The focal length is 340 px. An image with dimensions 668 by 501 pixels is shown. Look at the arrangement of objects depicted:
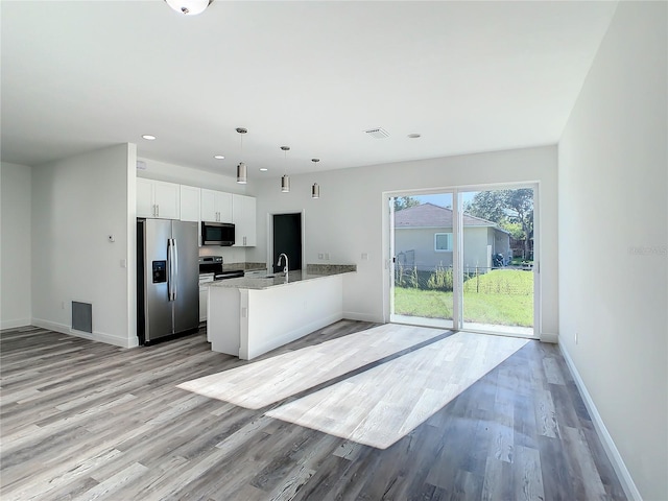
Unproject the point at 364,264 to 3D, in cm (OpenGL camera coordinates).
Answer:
(54, -25, -593)

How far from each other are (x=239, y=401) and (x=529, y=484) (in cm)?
217

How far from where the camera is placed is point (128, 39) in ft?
7.28

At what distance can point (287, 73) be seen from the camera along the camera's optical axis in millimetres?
2658

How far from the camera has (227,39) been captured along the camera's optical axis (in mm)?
2215

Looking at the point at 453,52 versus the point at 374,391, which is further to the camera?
the point at 374,391

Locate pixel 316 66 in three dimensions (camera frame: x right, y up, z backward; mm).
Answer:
(-129, 1379, -2553)

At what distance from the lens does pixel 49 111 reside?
3.38m

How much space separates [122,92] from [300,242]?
408 centimetres

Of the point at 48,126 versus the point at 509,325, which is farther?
the point at 509,325

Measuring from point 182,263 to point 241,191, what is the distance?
8.28 ft

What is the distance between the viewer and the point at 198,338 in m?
4.96

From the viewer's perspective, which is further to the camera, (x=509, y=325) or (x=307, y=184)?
(x=307, y=184)

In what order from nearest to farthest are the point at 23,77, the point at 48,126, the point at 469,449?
the point at 469,449 → the point at 23,77 → the point at 48,126

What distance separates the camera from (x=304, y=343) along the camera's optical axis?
4641mm

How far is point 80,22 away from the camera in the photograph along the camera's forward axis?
2.06 metres

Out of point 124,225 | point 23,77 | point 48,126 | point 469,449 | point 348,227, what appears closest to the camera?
point 469,449

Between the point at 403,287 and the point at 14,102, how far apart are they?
209 inches

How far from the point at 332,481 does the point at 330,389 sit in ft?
3.97

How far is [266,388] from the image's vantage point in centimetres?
319

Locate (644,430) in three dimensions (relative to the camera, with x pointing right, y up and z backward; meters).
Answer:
(1.50, -0.87, -1.65)

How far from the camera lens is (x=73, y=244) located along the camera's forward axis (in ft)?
17.0

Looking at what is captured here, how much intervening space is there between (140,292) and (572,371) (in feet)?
17.2
